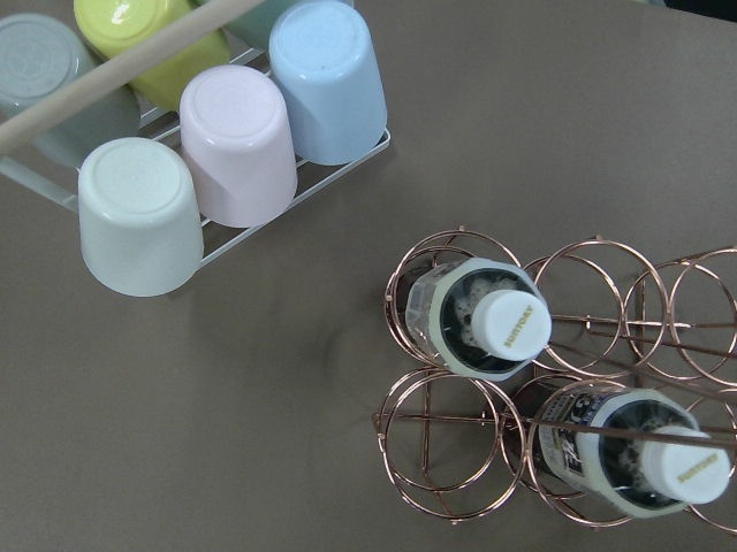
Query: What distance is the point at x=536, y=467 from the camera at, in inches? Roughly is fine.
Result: I'd estimate 14 in.
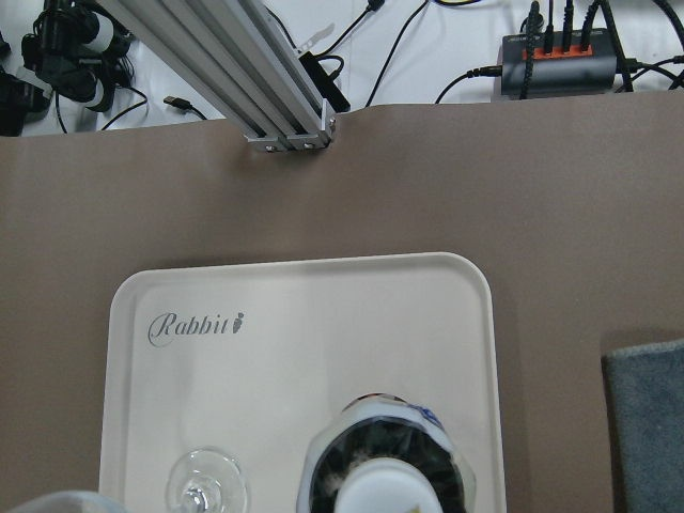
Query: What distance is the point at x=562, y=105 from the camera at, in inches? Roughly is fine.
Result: I'd estimate 14 in.
